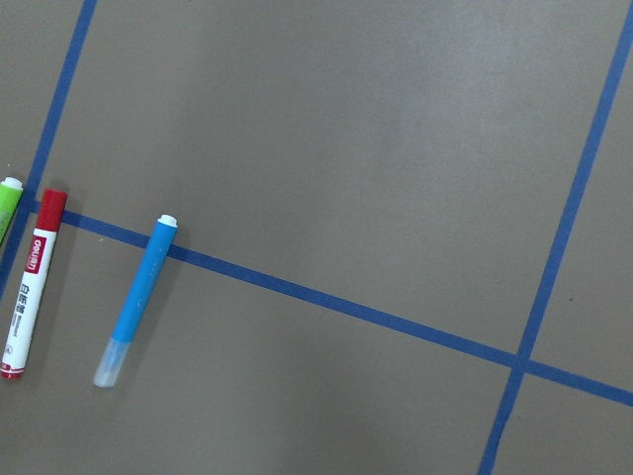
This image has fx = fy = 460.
**If I'm looking through this camera, how far away is pixel column 490, row 445?**
Approximately 33.8cm.

**What's the depth of pixel column 329, row 343 in this frame?**
Approximately 34.2cm.

**depth of pixel column 290, row 353**
Approximately 34.3cm.

**How far back from the lens is pixel column 380, row 169?**
Approximately 34.4cm.

**Estimate the real-world distance between pixel column 490, row 445 and pixel column 290, row 353.**
Approximately 16.3cm.

**Camera-to-pixel column 572, row 316 range?**
Approximately 33.8cm.

